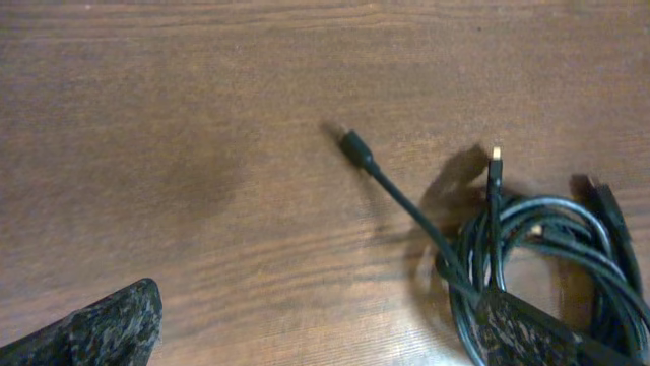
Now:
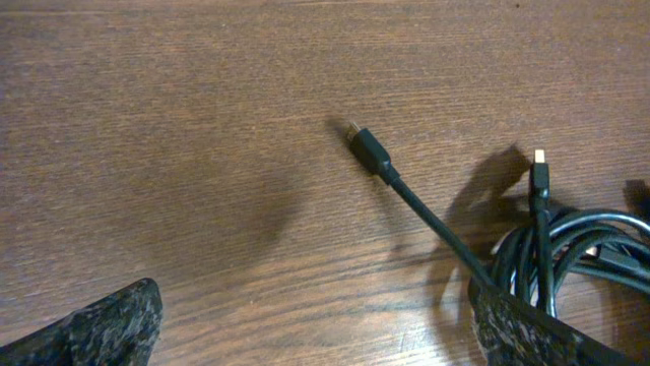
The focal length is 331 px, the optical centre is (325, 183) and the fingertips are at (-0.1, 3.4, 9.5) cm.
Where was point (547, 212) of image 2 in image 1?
[499, 199]
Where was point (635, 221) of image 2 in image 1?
[572, 205]
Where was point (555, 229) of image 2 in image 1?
[504, 213]
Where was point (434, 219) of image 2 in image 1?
[410, 205]
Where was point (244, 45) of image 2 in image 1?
[253, 63]
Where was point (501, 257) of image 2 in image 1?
[462, 237]
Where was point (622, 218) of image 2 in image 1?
[561, 203]
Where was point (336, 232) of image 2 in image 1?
[329, 215]
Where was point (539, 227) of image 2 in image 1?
[492, 211]
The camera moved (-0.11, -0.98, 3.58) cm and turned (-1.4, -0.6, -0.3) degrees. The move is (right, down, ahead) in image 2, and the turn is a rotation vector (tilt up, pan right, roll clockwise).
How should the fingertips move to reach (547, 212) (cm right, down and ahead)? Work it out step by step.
Same point in image 1: (499, 199)
Lens distortion: small
Without the rotation = (499, 199) rotated by (1.4, 0.6, 0.3) degrees = (503, 192)
Disparity in x = 503 - 547 = -44 px
Pixels from centre = 503 - 325 = 178 px
Depth = (focal length * move right - pixels from centre * move ahead) / disparity = (331 * (-0.11) - 178 * 3.58) / (-44) = (-36.41 - 637.24) / (-44) = -673.65 / (-44) = 15.3 cm
Right of the camera = (x - centre x) * depth / focal length = (547 - 325) * 15.3 / 331 = 10.3 cm
Down from the camera = (y - centre y) * depth / focal length = (212 - 183) * 15.3 / 331 = 1.3 cm
From the fingertips = (right, down, depth) - fingertips = (10.3, 1.3, 15.3) - (-0.1, 3.4, 9.5) = (10.4, -2.1, 5.8) cm
Between the fingers? no
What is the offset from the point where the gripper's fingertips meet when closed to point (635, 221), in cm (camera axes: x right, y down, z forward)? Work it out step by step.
Same point in image 1: (572, 205)
Lens distortion: small
Without the rotation = (572, 205) rotated by (1.4, 0.6, 0.3) degrees = (577, 198)
Disparity in x = 577 - 635 = -58 px
Pixels from centre = 577 - 325 = 252 px
Depth = (focal length * move right - pixels from centre * move ahead) / disparity = (331 * (-0.11) - 252 * 3.58) / (-58) = (-36.41 - 902.16) / (-58) = -938.57 / (-58) = 16.2 cm
Right of the camera ~ 15.4 cm
Down from the camera ~ 1.8 cm
From the fingertips = (right, down, depth) - fingertips = (15.4, 1.8, 16.2) - (-0.1, 3.4, 9.5) = (15.5, -1.6, 6.7) cm
Between the fingers? no
